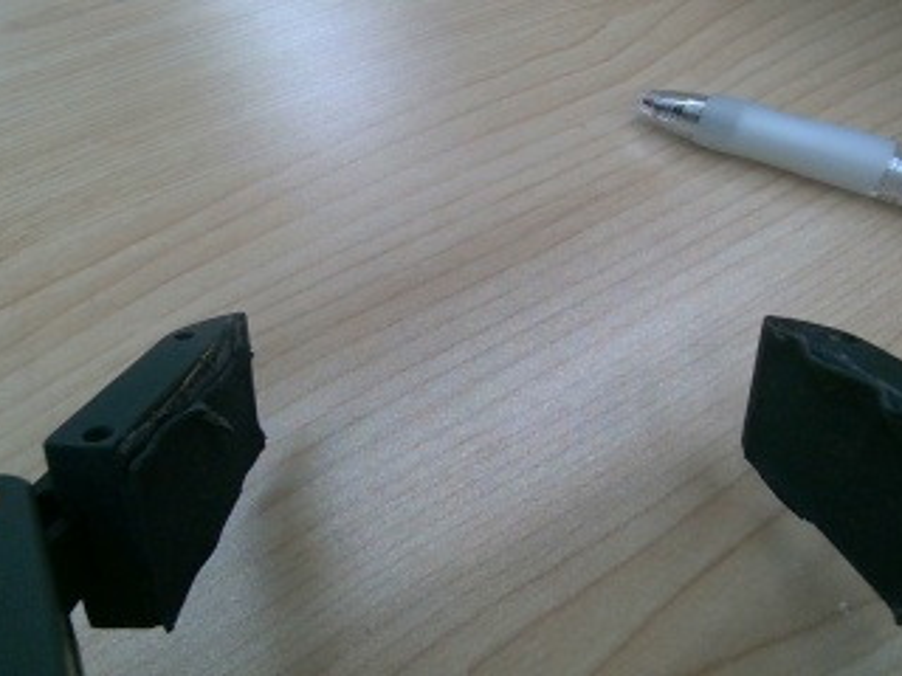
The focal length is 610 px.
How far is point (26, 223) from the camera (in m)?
0.14
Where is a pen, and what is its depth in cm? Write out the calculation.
Location: (849, 159)
Edges: (834, 183), (850, 129)
Span in pixels = √((850 − 834)² + (183 − 129)²) = 56 px
Real span ≈ 1.1 cm
Depth = focal length × real span / span in pixels = 610 × 1.1 / 56 = 12.0 cm
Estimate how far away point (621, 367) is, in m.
0.12
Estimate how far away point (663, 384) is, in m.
0.11
